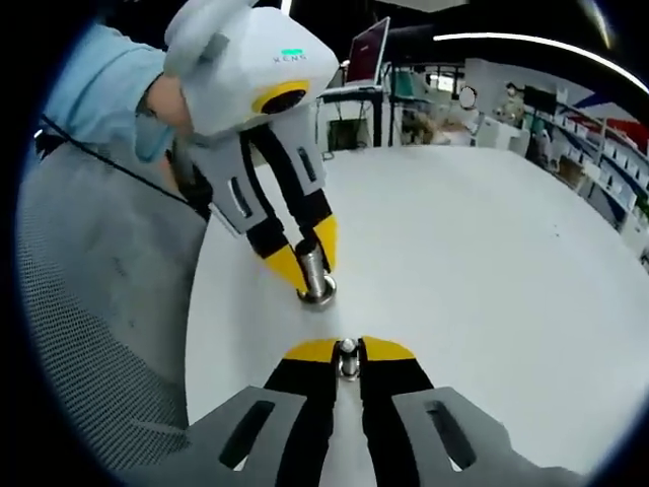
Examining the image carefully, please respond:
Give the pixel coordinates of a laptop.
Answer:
[368,46]

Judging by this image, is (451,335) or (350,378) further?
(451,335)

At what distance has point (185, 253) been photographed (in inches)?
10.02

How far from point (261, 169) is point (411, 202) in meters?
0.37

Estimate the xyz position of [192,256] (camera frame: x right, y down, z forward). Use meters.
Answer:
(-0.224, 0.017, 0.267)

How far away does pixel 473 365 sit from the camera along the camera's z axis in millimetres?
137

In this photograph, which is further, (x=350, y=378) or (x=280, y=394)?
(x=350, y=378)

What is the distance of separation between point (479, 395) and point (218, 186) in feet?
0.80

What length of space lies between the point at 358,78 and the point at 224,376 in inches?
33.22

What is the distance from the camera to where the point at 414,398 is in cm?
5.7

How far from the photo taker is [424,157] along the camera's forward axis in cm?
52.4

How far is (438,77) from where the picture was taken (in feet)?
11.94

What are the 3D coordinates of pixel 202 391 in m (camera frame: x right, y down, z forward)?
(-0.120, 0.127, 0.124)

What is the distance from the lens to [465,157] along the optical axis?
56.0 cm

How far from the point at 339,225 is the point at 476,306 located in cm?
20.0

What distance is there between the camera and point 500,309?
174 millimetres

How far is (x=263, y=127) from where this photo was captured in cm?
11.7

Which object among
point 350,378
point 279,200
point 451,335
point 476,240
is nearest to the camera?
point 350,378
